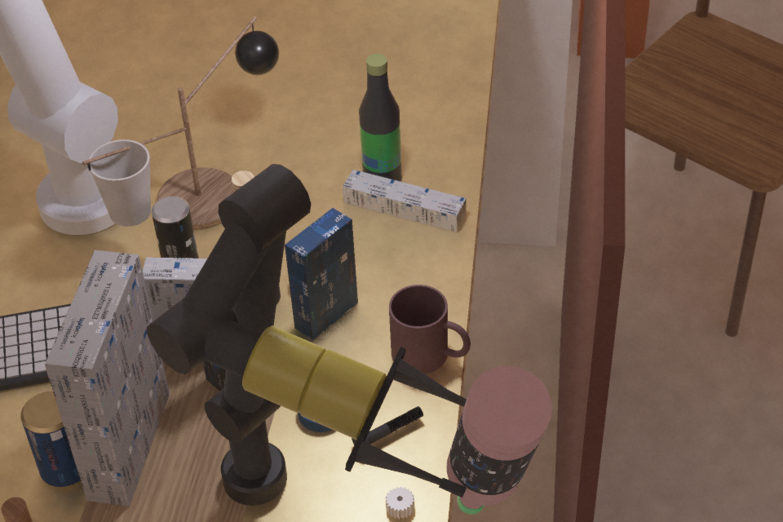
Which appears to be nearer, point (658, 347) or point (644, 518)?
point (644, 518)

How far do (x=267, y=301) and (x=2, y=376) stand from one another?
60.5 cm

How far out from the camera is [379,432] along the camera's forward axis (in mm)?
1914

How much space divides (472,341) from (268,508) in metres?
1.43

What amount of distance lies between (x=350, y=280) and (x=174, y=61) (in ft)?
2.14

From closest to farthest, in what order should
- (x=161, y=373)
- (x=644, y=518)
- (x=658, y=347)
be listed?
(x=161, y=373) < (x=644, y=518) < (x=658, y=347)

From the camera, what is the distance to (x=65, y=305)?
6.884ft

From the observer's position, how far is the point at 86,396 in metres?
1.72

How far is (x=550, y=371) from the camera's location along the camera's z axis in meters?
3.17

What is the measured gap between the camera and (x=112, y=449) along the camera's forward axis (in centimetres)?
178.5

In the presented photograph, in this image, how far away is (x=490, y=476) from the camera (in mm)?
1379

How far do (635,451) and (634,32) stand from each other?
129.0 cm

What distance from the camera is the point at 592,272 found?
5.171 ft

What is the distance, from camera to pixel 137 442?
1.88 meters

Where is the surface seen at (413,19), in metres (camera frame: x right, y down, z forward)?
(0.039, -0.417, 2.560)

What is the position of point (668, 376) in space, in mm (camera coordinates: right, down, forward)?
(591, 246, 3155)

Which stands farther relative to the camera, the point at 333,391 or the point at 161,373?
the point at 161,373

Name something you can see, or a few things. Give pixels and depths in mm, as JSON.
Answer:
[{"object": "cylinder", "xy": [15, 510], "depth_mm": 1829}, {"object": "box", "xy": [322, 273], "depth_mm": 1990}]
